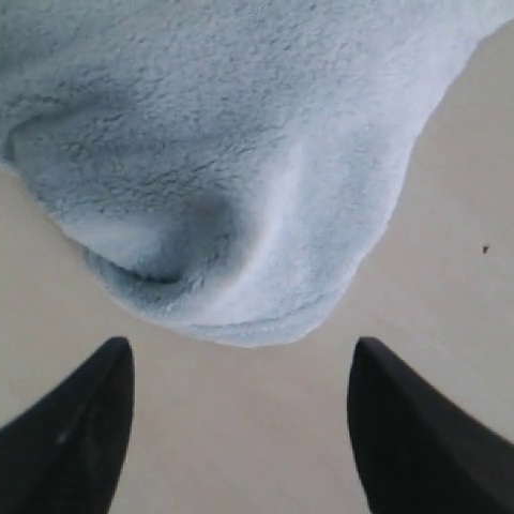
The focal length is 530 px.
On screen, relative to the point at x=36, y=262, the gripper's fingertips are lower.
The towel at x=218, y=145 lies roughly 5.8 cm from the fingertips.
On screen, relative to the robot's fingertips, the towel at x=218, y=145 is higher.
